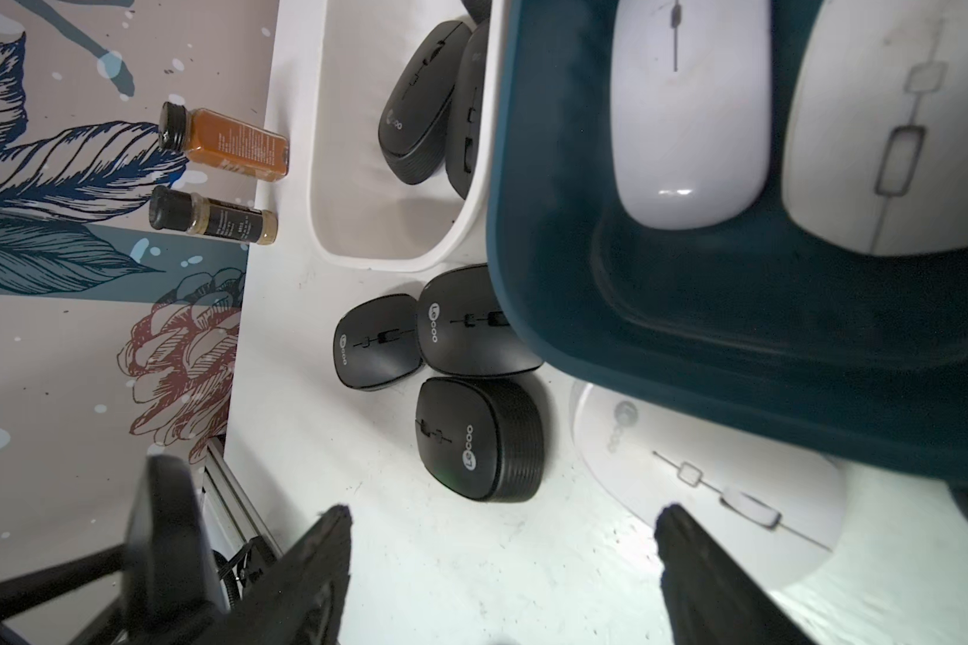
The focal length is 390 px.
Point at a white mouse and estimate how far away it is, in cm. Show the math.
Pixel: (690, 67)
Edge pixels: (610, 91), (771, 91)
Apparent size = 771 − 610 = 161 px
Actual size ≈ 5.7 cm
Distance from the camera = focal length × actual size ÷ apparent size = 390 × 5.7 ÷ 161 = 13.8 cm
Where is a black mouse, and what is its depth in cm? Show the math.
Pixel: (471, 343)
Edge pixels: (435, 277), (493, 376)
Apparent size = √((493 − 435)² + (376 − 277)²) = 115 px
Actual size ≈ 6.3 cm
Distance from the camera = focal length × actual size ÷ apparent size = 390 × 6.3 ÷ 115 = 21.4 cm
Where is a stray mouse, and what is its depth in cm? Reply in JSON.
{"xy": [760, 489], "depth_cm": 12.7}
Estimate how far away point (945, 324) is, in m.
0.115
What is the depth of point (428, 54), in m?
0.245
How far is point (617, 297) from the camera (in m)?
0.178
